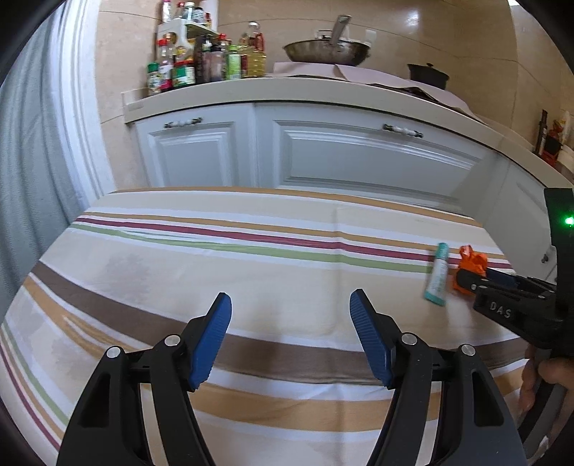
Next: depth of the spot at pixel [284, 124] minus depth of the spot at pixel [185, 343]. (Unit: metres) -> It's 0.437 m farther away.
How far away does the spot at pixel [309, 132] sit from the point where this was shot, in metres? -> I'd estimate 0.519 m.
Find the real distance, not the image one, between the spot at pixel [284, 124] and the spot at pixel [250, 170]. (Unit: metres) -> It comes to 0.162 m.
Please compute the straight-line distance between the spot at pixel [314, 228] and the spot at pixel [185, 343]. (Unit: metres) -> roughly 0.207 m
Estimate depth: the spot at pixel [250, 170]. (Unit: metres) -> About 0.594 m.
I want to know how far the spot at pixel [251, 389] is from the camera. (Unit: metres) -> Close to 0.122 m.
